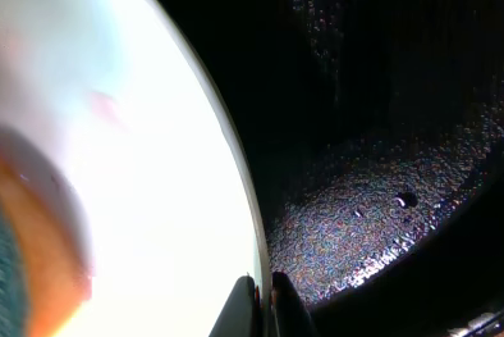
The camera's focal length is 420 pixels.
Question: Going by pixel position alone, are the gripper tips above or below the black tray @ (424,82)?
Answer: below

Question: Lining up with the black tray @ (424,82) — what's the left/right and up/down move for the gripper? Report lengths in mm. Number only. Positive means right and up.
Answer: [+37, +48]

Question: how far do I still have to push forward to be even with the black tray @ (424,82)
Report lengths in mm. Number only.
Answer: 17

